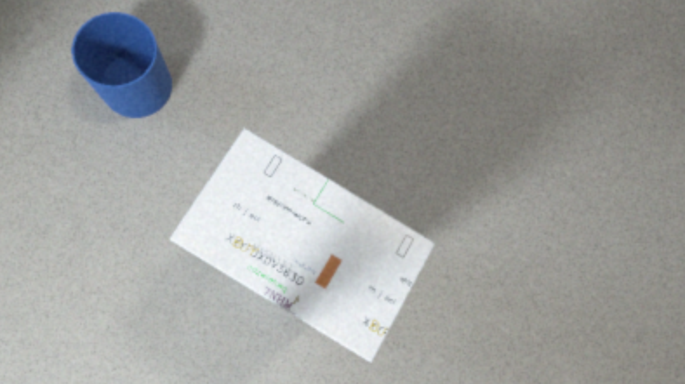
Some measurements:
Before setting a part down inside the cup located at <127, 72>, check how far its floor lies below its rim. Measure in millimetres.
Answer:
63 mm
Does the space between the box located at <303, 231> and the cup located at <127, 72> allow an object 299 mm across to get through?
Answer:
no
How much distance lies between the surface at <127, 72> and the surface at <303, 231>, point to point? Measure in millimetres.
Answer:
350 mm
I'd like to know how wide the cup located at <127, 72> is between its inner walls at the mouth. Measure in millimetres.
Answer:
69 mm
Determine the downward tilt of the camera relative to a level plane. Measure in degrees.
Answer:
73°
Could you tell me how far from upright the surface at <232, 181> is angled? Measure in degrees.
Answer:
90°
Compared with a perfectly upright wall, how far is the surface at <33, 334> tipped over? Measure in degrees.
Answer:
90°
